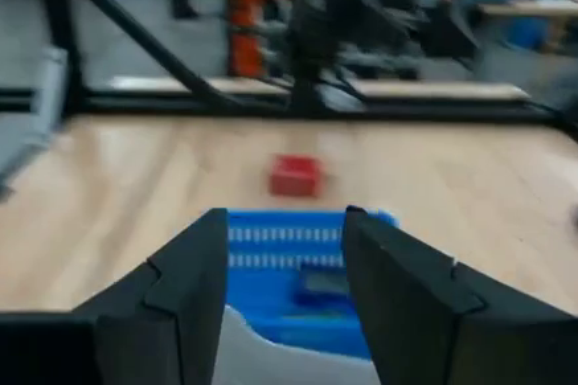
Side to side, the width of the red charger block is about 5 centimetres.
